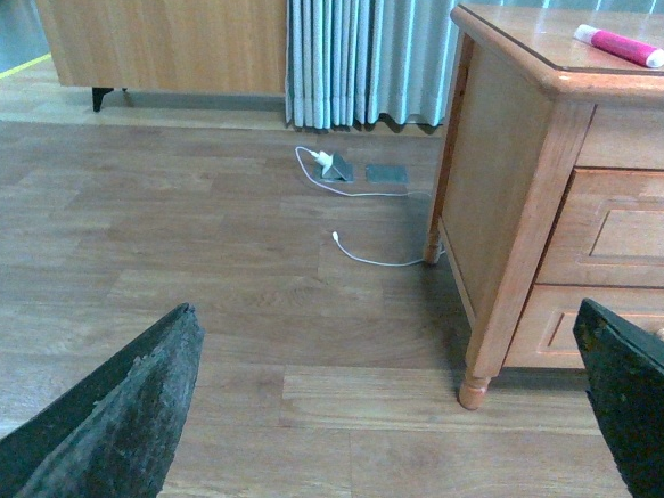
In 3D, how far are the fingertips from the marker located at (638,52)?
The fingertips are 45 centimetres from the marker located at (638,52).
